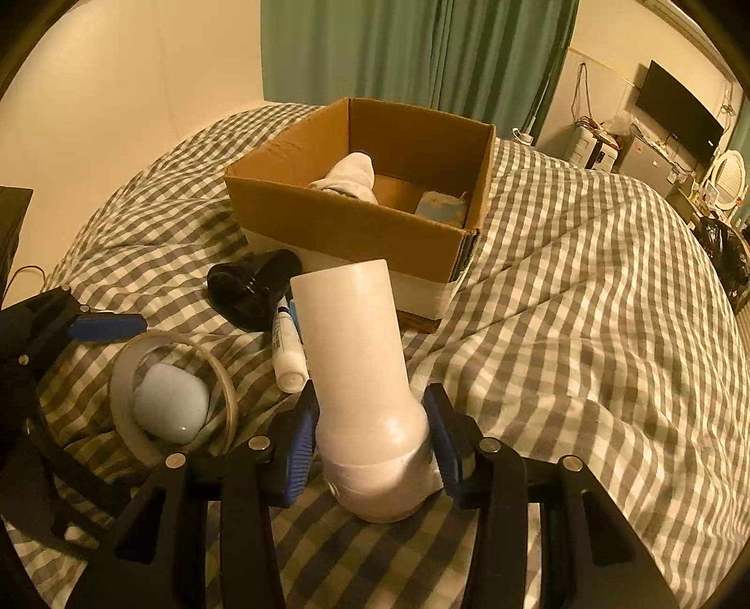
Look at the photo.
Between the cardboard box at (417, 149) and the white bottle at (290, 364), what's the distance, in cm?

roughly 28.8cm

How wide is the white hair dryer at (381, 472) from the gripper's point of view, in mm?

roughly 29mm

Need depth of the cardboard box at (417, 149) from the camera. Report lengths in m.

roughly 0.305m

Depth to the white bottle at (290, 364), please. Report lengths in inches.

roughly 6.3in

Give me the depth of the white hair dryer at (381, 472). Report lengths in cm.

roughly 8.0cm

